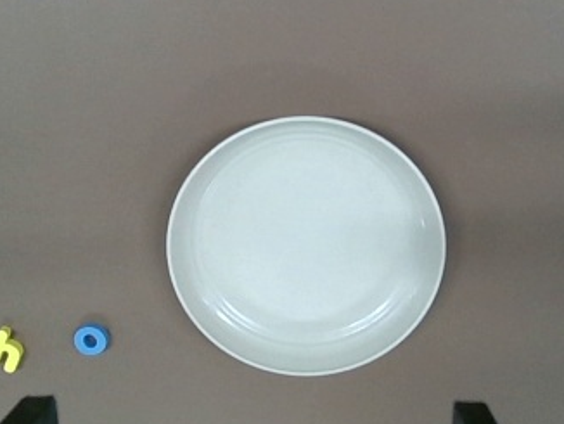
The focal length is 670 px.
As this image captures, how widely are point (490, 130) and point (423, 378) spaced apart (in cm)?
20.3

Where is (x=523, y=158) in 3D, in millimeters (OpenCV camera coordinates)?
(172, -38, 470)

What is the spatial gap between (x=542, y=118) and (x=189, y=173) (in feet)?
0.832

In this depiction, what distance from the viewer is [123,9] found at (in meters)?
0.449

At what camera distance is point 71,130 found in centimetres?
48.0

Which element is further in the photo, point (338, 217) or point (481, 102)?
point (338, 217)

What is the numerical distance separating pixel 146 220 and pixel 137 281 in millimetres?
50

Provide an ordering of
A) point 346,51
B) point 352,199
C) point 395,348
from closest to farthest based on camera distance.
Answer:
point 346,51 < point 352,199 < point 395,348

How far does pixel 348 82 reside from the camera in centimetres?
45.8

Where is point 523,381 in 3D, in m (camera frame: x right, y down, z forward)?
(0.191, 0.134, 0.529)

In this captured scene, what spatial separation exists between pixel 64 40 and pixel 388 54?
0.730 feet

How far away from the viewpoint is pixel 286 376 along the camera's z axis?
54.0cm

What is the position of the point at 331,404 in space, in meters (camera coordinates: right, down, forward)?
(0.040, 0.153, 0.546)

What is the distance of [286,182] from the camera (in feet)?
1.580

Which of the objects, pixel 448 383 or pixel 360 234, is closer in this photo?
pixel 360 234

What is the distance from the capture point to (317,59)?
454mm

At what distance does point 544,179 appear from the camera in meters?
0.474

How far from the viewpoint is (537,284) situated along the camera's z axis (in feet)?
1.646

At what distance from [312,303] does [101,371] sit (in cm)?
18.0

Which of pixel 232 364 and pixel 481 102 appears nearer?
pixel 481 102

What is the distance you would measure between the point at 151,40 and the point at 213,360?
25.1 cm

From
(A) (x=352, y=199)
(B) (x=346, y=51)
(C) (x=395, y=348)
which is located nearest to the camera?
(B) (x=346, y=51)

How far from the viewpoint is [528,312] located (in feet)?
1.671
